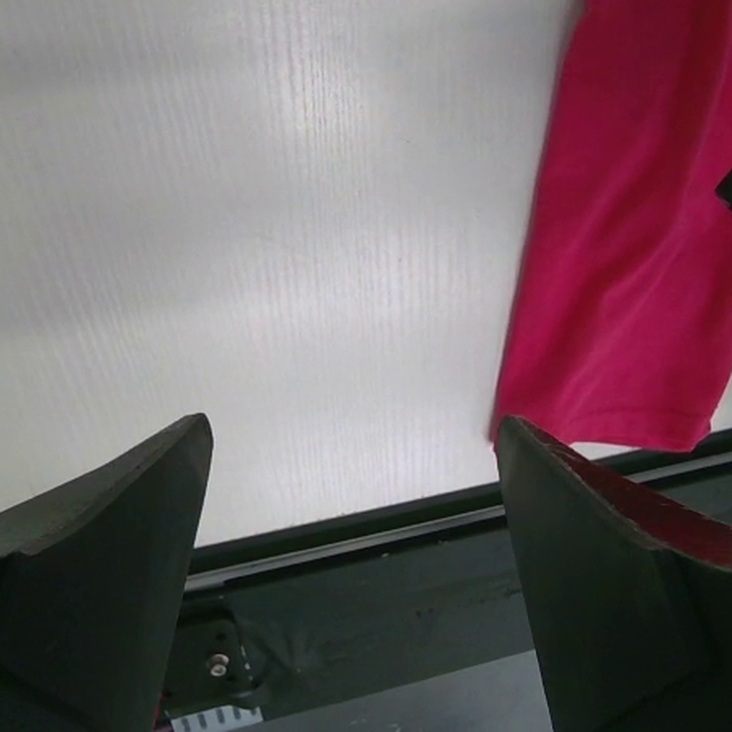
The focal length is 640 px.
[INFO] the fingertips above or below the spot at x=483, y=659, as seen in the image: Above.
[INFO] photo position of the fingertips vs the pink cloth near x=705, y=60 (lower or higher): Lower.
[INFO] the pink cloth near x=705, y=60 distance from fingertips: 259 millimetres.
